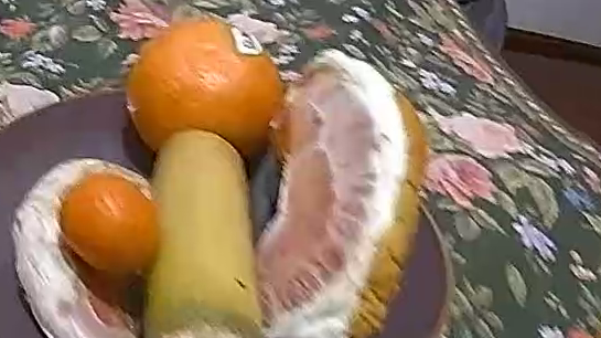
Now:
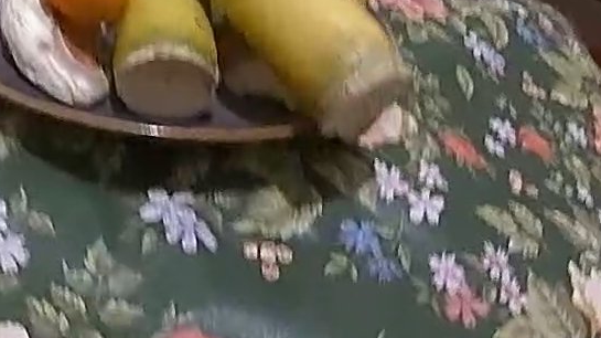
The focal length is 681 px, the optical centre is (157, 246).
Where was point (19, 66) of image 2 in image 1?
[39, 324]
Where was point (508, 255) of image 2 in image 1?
out of view
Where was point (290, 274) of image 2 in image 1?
out of view
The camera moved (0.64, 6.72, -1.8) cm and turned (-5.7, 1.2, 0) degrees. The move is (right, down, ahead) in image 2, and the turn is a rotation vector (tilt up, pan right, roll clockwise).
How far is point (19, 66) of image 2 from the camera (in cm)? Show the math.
In image 1: (39, 324)
Lens distortion: too large to triangulate
Depth ≈ 23.0 cm
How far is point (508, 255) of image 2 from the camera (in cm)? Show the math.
In image 1: out of view, so can't triangulate
Depth ≈ 22.0 cm
